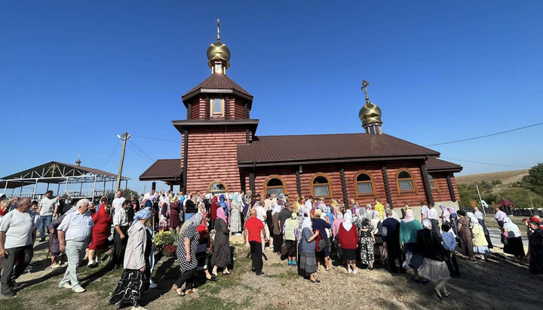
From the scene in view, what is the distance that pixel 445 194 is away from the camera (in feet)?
52.1

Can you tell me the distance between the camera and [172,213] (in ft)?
28.9

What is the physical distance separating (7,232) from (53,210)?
4.97 m

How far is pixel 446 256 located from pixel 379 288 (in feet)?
8.26

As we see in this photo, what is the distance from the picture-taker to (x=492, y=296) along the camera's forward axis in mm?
4797

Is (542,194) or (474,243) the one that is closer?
(474,243)

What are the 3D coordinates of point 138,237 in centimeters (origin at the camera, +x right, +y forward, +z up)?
(-263, 398, -162)

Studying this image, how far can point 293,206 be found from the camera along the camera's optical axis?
757cm

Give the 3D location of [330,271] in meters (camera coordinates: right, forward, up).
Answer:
(1.82, 6.19, -3.56)

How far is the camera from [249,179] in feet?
43.7

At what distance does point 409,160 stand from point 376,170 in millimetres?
2841

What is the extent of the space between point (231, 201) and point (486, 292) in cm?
896

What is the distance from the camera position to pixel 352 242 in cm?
607

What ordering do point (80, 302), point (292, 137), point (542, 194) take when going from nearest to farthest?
point (80, 302) → point (292, 137) → point (542, 194)

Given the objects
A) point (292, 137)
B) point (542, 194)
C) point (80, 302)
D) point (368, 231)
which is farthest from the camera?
point (542, 194)

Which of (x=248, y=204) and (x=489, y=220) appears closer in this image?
(x=248, y=204)

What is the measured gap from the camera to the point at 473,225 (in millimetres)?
7750

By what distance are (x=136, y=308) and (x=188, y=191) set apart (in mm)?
9724

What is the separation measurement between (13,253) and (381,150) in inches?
710

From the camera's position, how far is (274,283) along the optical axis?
5.35 meters

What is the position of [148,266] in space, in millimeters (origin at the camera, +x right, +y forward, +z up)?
(-2720, 4453, -2462)

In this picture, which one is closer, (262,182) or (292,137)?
(262,182)

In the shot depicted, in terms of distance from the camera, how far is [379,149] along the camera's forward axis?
15484 millimetres
